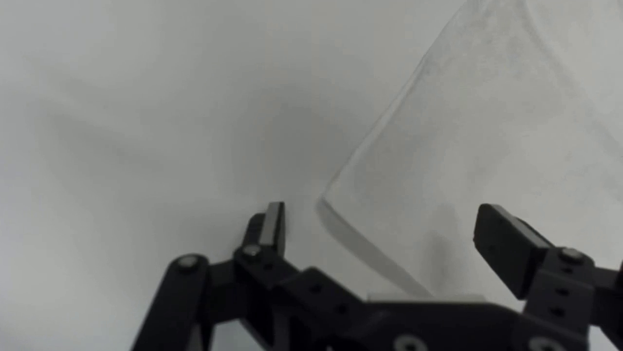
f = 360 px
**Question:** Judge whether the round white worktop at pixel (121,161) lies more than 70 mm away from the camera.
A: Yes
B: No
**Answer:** A

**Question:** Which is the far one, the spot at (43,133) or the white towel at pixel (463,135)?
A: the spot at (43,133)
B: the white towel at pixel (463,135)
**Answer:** B

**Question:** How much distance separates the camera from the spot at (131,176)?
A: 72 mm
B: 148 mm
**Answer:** B

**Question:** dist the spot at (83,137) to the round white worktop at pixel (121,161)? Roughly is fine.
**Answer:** 16 mm.

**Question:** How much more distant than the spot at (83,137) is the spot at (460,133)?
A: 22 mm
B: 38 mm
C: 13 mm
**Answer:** B

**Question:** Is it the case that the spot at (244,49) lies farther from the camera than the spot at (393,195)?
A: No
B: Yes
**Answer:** A

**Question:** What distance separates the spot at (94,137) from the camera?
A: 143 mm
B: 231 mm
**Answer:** A

